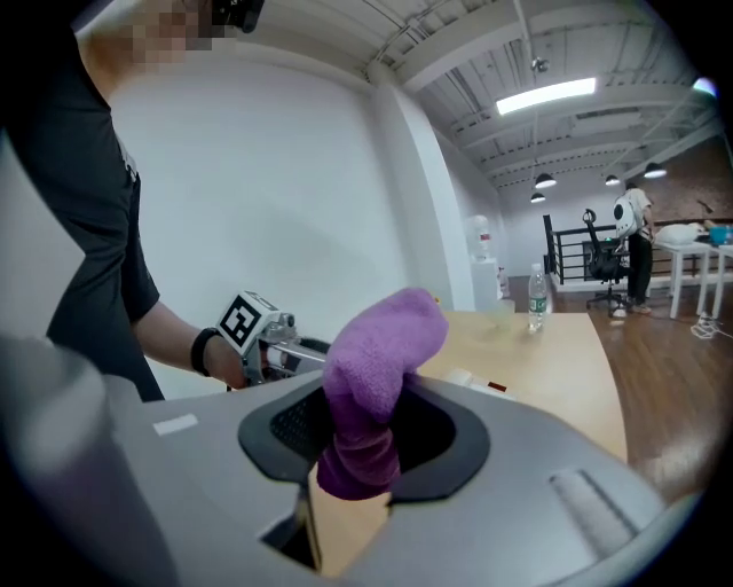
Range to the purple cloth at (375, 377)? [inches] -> Looks like 2.9 inches.
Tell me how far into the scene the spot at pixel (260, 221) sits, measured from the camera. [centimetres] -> The camera is 65.9 centimetres from the spot at pixel (260, 221).
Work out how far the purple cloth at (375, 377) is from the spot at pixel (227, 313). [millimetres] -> 222 millimetres or so.
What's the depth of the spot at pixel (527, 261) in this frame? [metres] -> The camera is 4.098 metres from the spot at pixel (527, 261).
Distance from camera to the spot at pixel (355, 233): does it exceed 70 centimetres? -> yes
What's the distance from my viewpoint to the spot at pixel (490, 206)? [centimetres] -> I'd estimate 361.8 centimetres.
